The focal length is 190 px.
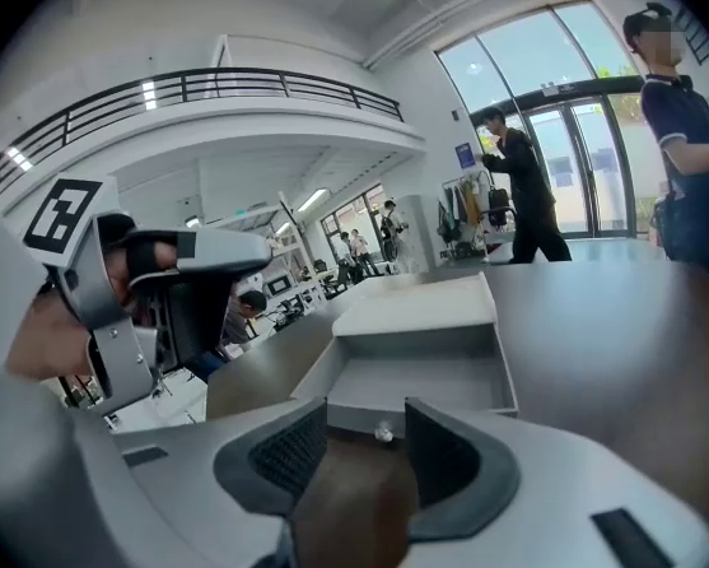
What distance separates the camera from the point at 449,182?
341.2cm

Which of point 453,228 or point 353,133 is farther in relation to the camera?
point 453,228

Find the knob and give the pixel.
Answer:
(385,432)

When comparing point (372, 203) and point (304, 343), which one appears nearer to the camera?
point (304, 343)

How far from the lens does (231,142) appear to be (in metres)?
1.483

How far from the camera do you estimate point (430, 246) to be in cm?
441.3

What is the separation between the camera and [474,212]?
3058 millimetres

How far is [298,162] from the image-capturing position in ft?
9.832

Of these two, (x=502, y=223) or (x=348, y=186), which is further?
(x=348, y=186)

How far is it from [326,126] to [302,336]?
2.668 meters

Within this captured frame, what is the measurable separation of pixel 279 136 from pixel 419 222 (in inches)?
131.58

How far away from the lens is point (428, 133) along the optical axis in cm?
335.6

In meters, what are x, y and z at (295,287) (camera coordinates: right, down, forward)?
(-0.652, 0.031, 2.077)

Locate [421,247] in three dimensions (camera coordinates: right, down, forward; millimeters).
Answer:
(1549, -851, 4230)

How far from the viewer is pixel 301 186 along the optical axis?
3.818 meters

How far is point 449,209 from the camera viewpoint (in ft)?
11.230

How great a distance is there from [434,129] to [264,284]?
4366 millimetres

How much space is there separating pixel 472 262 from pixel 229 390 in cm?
400.9
